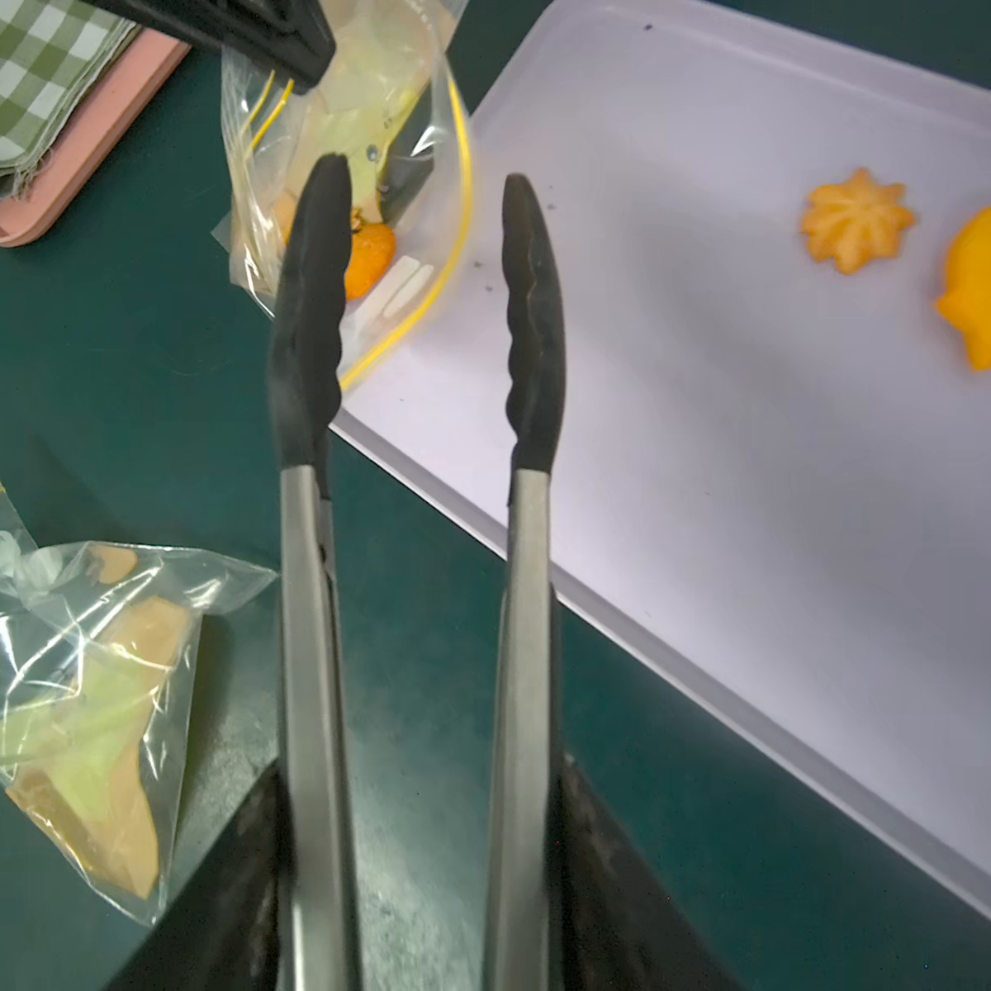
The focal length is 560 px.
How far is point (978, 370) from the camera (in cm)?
22.4
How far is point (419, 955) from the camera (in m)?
0.226
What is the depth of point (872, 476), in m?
0.227
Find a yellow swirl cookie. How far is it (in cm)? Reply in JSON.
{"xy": [853, 221], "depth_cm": 24.2}
